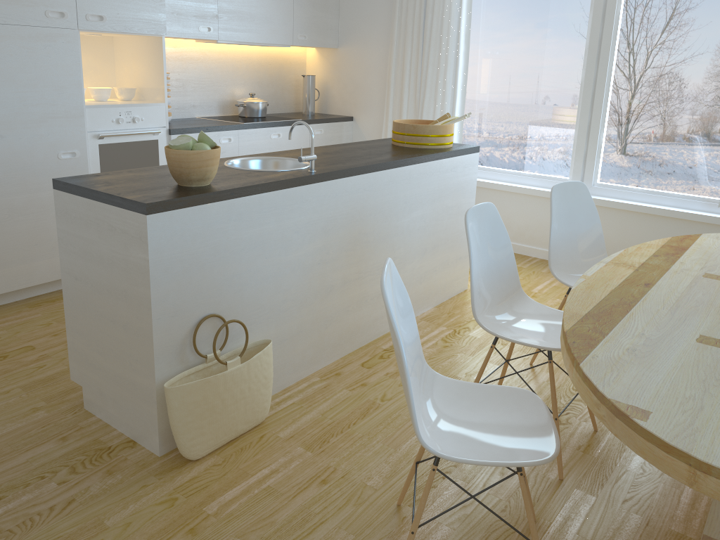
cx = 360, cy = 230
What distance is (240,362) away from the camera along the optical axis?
2.32 m

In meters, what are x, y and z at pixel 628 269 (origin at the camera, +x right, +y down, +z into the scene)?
(0.98, 0.14, 2.27)

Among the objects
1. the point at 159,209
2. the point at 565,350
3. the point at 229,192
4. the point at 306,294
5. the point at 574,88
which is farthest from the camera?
the point at 574,88

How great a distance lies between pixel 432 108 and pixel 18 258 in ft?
10.5

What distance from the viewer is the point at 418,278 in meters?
3.58

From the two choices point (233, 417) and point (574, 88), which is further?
point (574, 88)

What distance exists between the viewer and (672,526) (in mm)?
2026

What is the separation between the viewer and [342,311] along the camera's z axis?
3032mm

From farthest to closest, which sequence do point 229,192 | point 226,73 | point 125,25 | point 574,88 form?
point 226,73
point 574,88
point 125,25
point 229,192

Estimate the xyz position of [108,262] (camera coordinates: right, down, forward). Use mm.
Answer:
(-905, 115, 2241)

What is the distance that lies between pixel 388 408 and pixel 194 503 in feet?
3.00

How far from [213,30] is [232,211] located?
268 cm

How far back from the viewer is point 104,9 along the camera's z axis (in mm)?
3659

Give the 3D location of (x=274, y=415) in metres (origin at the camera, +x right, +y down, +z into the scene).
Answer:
(-0.35, 0.76, 2.58)

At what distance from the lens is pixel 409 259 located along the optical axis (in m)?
3.46

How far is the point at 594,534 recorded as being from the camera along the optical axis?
1.98m

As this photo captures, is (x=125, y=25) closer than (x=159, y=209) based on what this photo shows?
No

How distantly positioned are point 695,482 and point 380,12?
15.8ft

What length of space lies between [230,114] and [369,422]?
3492 mm

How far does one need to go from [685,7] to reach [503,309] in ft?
9.20

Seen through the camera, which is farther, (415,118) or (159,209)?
(415,118)

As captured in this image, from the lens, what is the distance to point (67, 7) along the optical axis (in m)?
3.49

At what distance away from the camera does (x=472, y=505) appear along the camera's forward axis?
2.09 m
